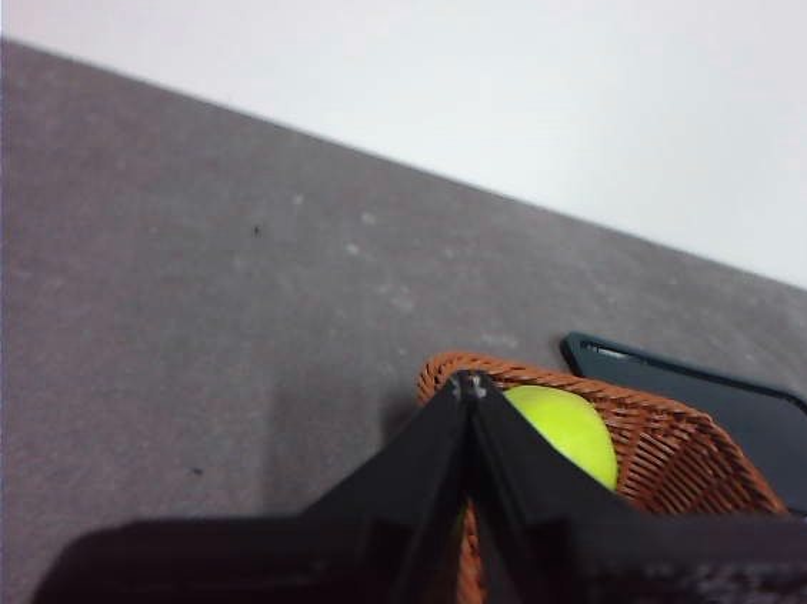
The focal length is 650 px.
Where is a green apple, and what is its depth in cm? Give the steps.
Location: (570, 434)
Edges: (531, 385), (618, 472)
Size in the image = √((618 − 531)² + (472 − 385)²) = 123 px
Actual size ≈ 5.6 cm
Distance = focal length × actual size / size in the image = 650 × 5.6 / 123 = 29.6 cm
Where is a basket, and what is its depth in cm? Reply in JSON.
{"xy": [672, 454], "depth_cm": 38.4}
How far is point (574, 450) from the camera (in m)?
0.283
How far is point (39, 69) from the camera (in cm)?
61.2
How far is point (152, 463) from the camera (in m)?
0.290
